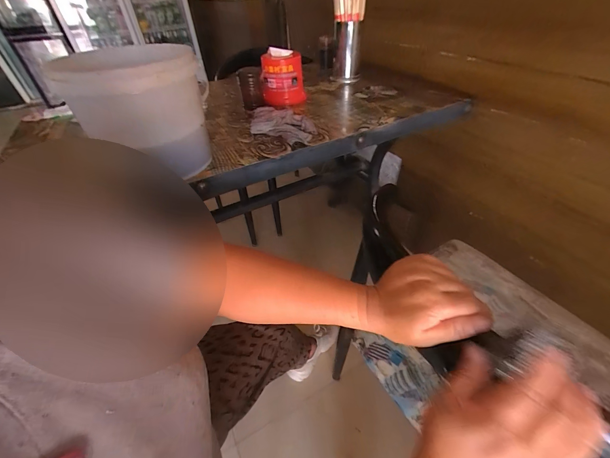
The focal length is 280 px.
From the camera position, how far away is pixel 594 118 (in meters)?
0.707

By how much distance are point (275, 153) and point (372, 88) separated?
0.580 metres

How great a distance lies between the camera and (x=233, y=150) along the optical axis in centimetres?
63.0

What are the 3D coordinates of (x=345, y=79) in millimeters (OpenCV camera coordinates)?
(152, -553, 1023)

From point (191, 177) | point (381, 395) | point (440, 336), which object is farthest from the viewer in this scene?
point (381, 395)

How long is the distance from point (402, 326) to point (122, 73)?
500 millimetres

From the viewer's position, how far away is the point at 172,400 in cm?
22.2

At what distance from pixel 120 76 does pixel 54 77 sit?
0.297 feet

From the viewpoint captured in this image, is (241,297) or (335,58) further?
(335,58)

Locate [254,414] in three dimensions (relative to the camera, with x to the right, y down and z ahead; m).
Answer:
(-0.166, 0.603, 0.896)

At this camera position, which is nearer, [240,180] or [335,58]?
[240,180]

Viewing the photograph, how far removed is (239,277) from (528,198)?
96.8cm

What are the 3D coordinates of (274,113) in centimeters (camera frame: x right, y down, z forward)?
(-7.2, -27.3, 65.5)

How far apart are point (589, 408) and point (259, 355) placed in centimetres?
47.3

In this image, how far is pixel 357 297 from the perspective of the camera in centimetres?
29.5

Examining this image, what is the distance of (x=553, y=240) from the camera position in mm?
837

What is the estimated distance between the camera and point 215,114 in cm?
80.9

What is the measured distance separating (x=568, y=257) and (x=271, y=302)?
0.962m

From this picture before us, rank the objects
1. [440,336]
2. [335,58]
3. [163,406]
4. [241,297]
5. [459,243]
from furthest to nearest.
[335,58] → [459,243] → [241,297] → [440,336] → [163,406]

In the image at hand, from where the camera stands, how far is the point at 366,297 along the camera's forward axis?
29.1 cm

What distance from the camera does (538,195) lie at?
839mm

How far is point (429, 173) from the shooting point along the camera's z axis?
1166 millimetres

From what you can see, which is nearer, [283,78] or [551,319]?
[551,319]
